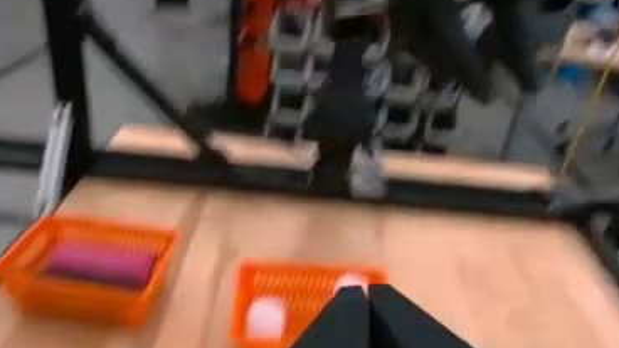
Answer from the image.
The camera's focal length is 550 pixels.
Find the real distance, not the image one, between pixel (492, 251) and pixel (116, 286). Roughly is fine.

around 46 cm

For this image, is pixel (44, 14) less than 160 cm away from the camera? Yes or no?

yes

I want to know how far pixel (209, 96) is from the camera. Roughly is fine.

around 300 cm

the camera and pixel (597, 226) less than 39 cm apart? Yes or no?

no

